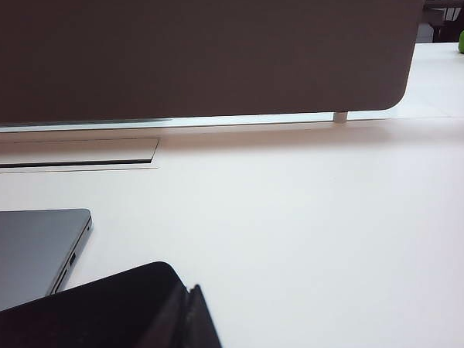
The phone at (80, 312), relative to the gripper: left side or right side? Answer in a sentence. Pretty sure it's left.
What's the distance from my viewpoint to the phone at (80, 312), in cm? Tell me briefly. Roughly 25.6 cm from the viewpoint.
Is moving up or moving down in the wrist cam view what aims the gripper at the phone at (80, 312)? Answer in a sentence. Go down.
